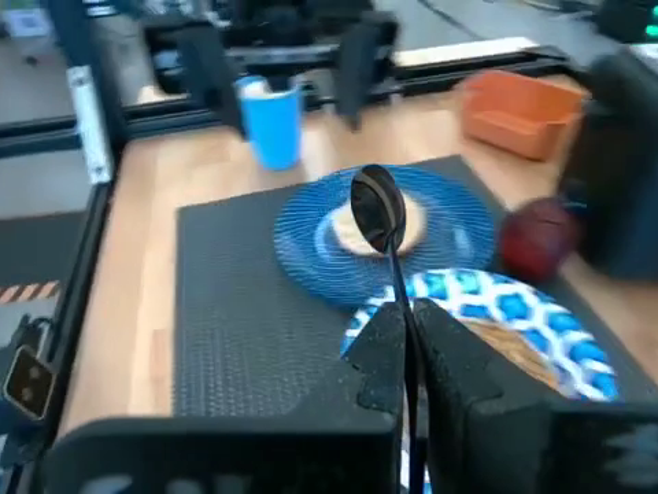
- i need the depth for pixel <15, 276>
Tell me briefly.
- The depth of pixel <15, 276> is 1579 millimeters.
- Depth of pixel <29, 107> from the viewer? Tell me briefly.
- The distance between the lens and pixel <29, 107> is 2776 millimeters.
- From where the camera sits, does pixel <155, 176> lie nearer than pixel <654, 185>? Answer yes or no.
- No
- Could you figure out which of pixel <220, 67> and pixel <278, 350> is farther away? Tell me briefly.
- In this photo, of pixel <220, 67> and pixel <278, 350>, the more distant one is pixel <278, 350>.
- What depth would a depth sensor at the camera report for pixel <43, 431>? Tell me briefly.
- Pixel <43, 431> appears at a camera distance of 351 millimeters.
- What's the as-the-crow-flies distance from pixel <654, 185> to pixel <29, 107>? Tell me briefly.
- The distance separating pixel <654, 185> and pixel <29, 107> is roughly 3280 millimeters.
